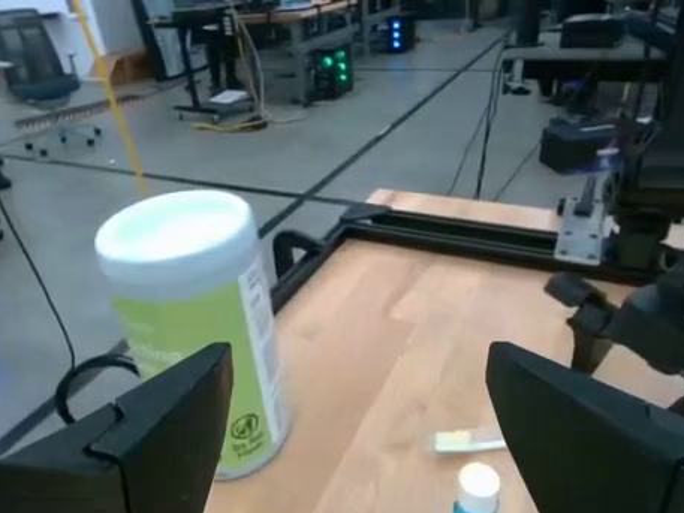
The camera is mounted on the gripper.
Gripper needs to go left or right to reach the white cap at [478, 500]?
right

On the wrist camera, does the arm need to shift up or down to be pointed dead at the white cap at [478, 500]?
down

Would the hand remain short of the white cap at [478, 500] following a 4.8cm forward move along its axis?
yes

